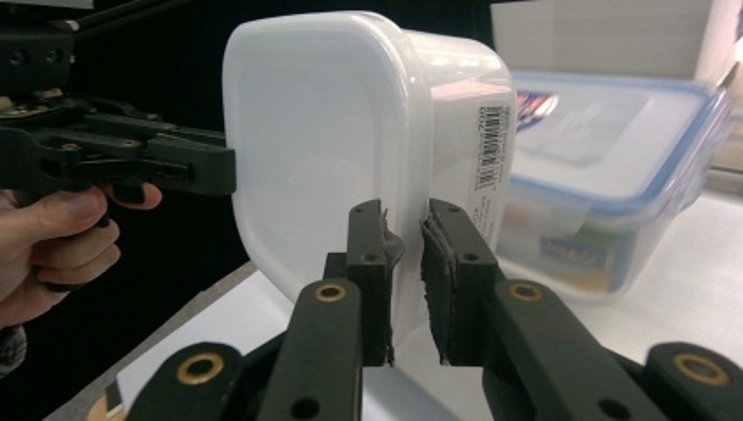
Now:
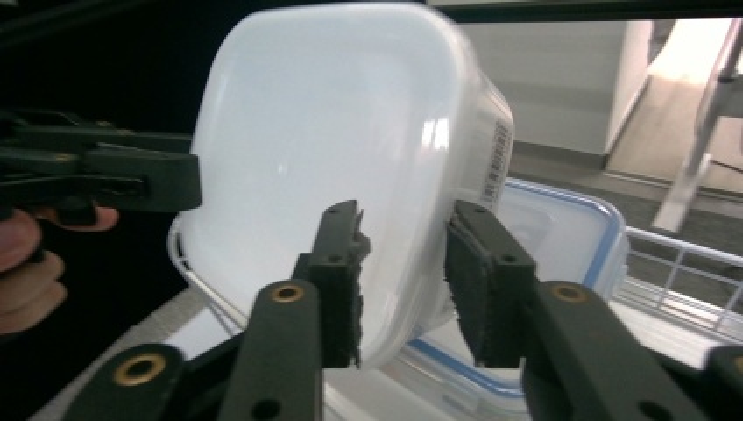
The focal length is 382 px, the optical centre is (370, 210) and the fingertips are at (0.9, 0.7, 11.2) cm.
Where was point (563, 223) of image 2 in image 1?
[653, 112]
